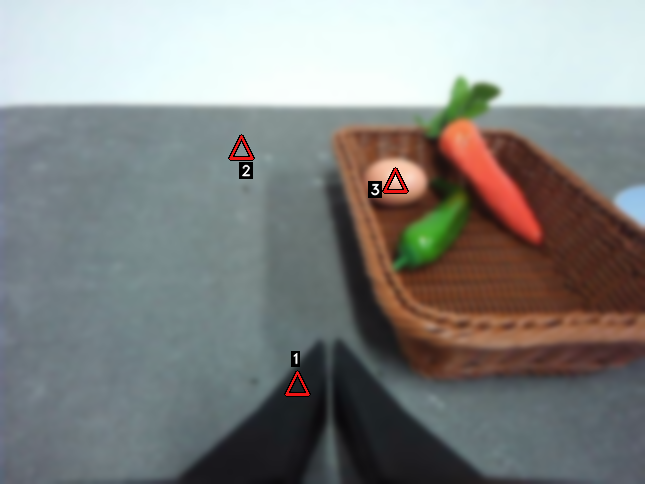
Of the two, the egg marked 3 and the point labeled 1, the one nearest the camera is the point labeled 1.
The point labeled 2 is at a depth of fifty-six centimetres.
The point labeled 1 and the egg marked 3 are thirty-three centimetres apart.
